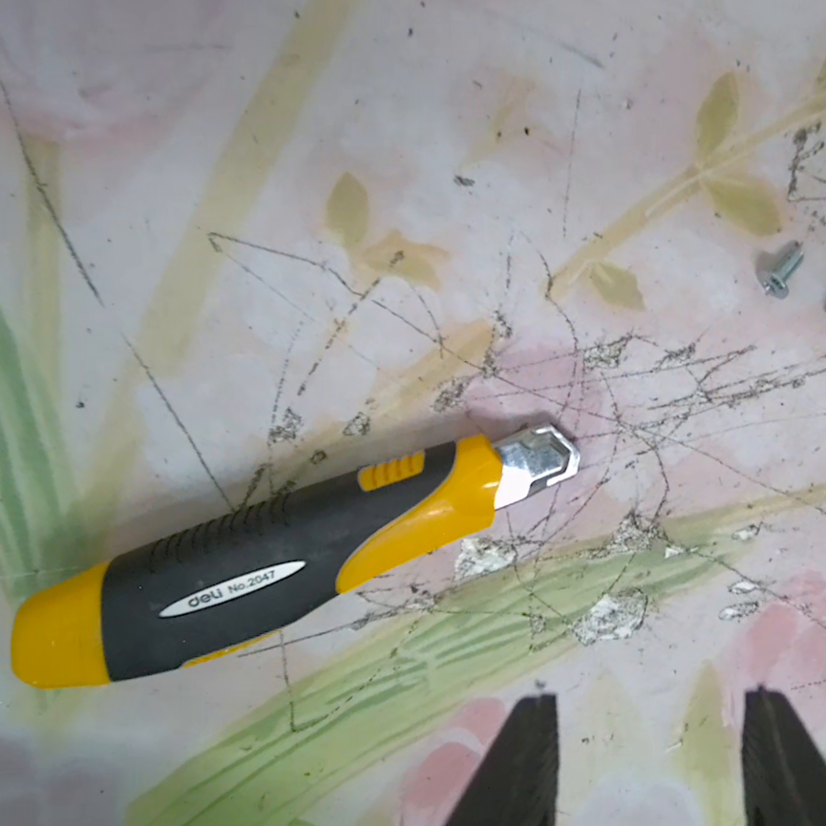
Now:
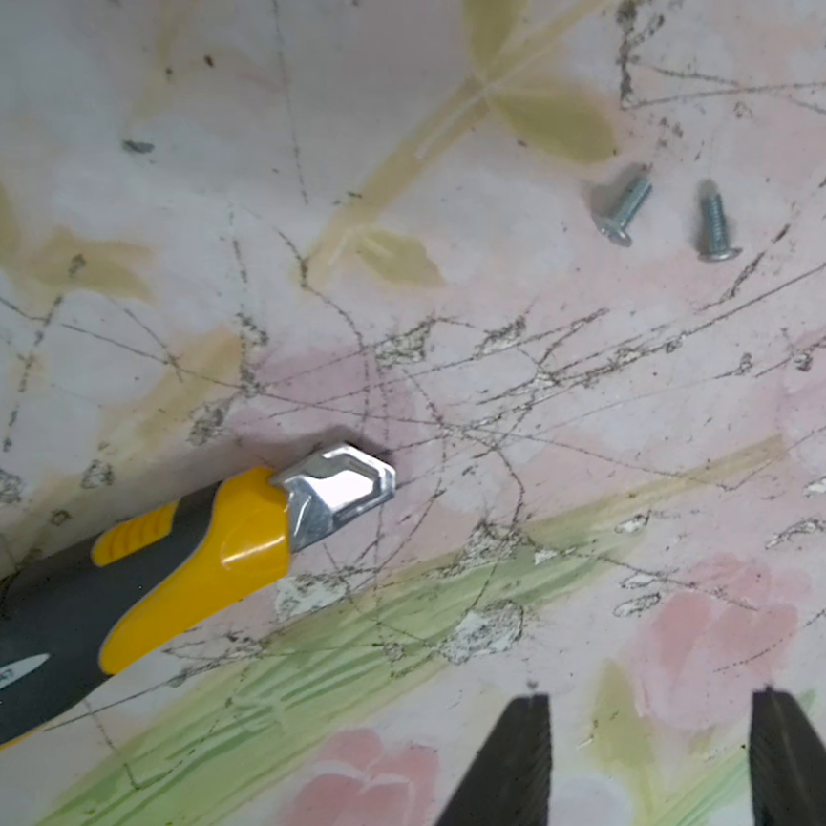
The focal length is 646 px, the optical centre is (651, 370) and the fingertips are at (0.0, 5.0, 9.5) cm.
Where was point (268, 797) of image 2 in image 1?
[398, 760]
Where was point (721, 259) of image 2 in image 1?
out of view
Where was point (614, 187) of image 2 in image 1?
[775, 255]
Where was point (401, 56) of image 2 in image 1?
[650, 145]
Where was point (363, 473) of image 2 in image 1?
[559, 450]
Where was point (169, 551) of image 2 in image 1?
[417, 487]
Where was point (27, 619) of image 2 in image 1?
[300, 528]
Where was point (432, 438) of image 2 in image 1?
[609, 432]
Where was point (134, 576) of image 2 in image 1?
[386, 504]
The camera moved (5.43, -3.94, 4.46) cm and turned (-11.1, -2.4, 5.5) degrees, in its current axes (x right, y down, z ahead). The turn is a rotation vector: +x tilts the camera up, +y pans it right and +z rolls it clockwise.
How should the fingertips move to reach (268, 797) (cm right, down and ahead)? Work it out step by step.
In image 1: (398, 760)
Lens distortion: small
Corrected for the turn = (398, 760) rotated by (11.1, 2.4, -5.5) degrees = (479, 620)
Parallax in x = 479 - 268 = 211 px
Pixels from centre = 479 - 651 = -172 px
Depth = (focal length · move right - pixels from centre · move ahead) / parallax = (646 · 5.43 - (-172) · 4.46) / 211 = (3507.78 - (-767.12)) / 211 = 4274.9 / 211 = 20.3 cm
Right of the camera ≈ -12.1 cm
Down from the camera ≈ 12.6 cm
Offset = (right, down, depth) - fingertips = (-12.1, 12.6, 20.3) - (0.0, 5.0, 9.5) = (-12.1, 7.6, 10.8) cm
Between the fingers? no
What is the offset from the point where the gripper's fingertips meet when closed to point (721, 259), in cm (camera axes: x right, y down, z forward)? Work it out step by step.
In image 1: out of view, so can't triangulate
Depth by eye ≈ 17.0 cm
Right of the camera ≈ 1.8 cm
Down from the camera ≈ -2.7 cm
Offset = (right, down, depth) - fingertips = (1.8, -2.7, 17.0) - (0.0, 5.0, 9.5) = (1.8, -7.7, 7.5) cm
Between the fingers? no
